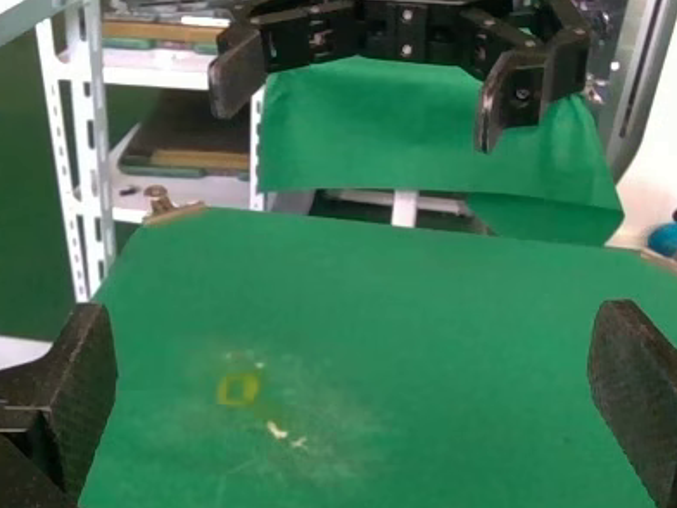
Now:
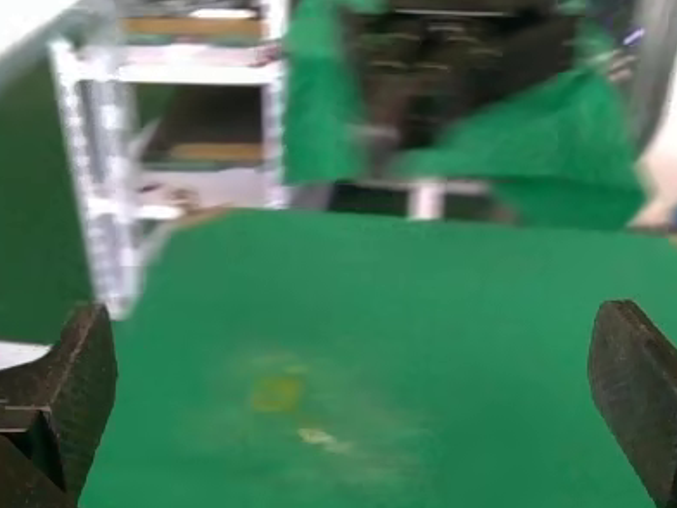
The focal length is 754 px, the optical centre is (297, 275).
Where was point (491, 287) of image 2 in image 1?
[463, 292]
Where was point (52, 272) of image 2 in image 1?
[26, 273]
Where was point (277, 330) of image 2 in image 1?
[246, 326]
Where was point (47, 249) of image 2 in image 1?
[22, 251]
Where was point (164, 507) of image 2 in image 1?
[122, 495]
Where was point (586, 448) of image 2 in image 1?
[551, 451]
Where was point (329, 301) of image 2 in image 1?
[300, 300]
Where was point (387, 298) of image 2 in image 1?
[359, 298]
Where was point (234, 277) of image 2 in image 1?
[205, 273]
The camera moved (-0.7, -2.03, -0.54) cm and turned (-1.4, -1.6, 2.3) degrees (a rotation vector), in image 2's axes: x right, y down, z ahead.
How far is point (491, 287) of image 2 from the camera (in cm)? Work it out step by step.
Same point in image 1: (463, 292)
Lens distortion: small
With the camera's turn undone = (463, 292) rotated by (1.4, 1.6, -2.3) degrees = (485, 266)
Parallax in y = 266 - 287 = -21 px
Pixels from centre = 266 - 275 = -9 px
Depth = (focal length × move down - pixels from centre × move ahead) / parallax = (754 × (-2.03) - (-9) × (-0.54)) / (-21) = (-1530.62 - 4.86) / (-21) = -1535.48 / (-21) = 73.1 cm
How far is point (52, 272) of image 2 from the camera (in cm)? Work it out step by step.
Same point in image 1: (26, 273)
Lens distortion: small
With the camera's turn undone = (26, 273) rotated by (1.4, 1.6, -2.3) degrees = (49, 265)
Parallax in y = 265 - 272 = -7 px, too small to triangulate
Estimated depth ≈ 220.7 cm
